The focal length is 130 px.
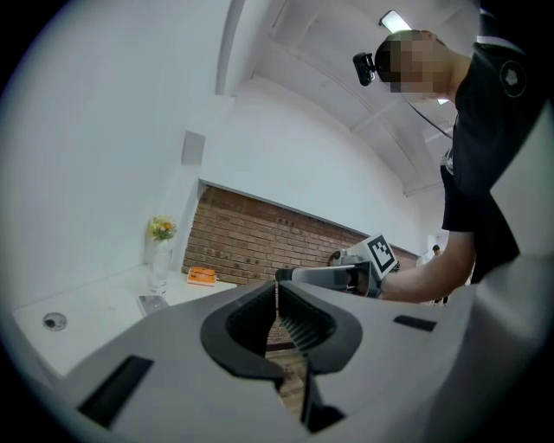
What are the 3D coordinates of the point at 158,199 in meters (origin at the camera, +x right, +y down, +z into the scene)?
(-0.706, -0.126, 0.620)

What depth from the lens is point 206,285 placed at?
631 mm

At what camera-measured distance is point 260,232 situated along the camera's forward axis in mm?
1109

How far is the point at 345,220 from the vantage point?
134.2 centimetres

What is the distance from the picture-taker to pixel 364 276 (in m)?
0.15

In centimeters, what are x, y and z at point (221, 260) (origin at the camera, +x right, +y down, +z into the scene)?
(-43.8, 31.2, 95.8)

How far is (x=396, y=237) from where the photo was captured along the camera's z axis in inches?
73.39

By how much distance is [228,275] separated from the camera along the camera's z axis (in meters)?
0.96

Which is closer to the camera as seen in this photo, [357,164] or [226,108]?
[226,108]

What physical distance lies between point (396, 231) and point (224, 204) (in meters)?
2.79

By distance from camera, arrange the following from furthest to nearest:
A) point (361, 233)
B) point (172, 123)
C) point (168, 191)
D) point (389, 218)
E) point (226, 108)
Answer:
point (389, 218) → point (361, 233) → point (226, 108) → point (168, 191) → point (172, 123)

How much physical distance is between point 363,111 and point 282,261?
2.29m

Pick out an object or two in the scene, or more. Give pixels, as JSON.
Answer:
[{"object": "cup", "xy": [159, 270]}]

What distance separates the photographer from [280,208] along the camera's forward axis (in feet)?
3.95

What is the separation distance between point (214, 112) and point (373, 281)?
3.886 feet

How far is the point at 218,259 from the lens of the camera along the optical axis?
0.95 meters

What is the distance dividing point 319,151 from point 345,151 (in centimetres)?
51.8

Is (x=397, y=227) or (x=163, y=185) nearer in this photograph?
(x=163, y=185)
